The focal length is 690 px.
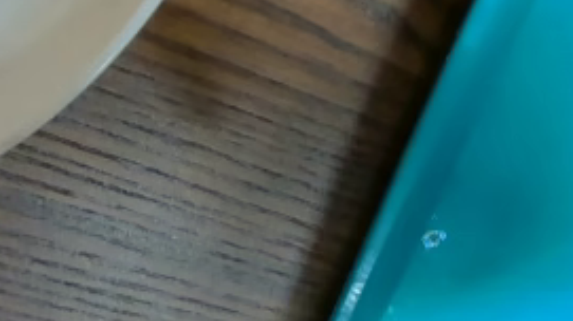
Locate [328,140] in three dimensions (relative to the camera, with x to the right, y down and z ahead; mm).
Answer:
(9, -4, 132)

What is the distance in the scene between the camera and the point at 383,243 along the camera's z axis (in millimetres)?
137

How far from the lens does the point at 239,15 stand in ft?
0.40

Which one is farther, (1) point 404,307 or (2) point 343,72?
(1) point 404,307

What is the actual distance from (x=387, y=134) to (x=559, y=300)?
2.26 inches

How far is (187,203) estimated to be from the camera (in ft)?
0.46

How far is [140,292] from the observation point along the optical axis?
149 mm

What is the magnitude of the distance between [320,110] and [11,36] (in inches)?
2.03

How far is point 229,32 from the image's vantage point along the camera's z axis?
0.12 meters

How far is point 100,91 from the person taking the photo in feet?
0.42

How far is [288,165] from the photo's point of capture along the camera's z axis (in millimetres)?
135

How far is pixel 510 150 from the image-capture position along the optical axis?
130mm

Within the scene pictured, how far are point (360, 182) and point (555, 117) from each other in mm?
40

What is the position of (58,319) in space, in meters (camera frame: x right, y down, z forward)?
(-0.045, 0.033, 0.153)

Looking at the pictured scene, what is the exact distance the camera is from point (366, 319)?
14.9 centimetres

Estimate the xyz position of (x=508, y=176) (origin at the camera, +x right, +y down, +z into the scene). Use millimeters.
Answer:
(44, 3, 132)

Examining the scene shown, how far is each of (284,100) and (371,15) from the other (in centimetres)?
2.2

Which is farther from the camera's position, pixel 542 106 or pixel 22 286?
pixel 22 286

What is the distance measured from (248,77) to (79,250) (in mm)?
49

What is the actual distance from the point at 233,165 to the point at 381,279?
39mm
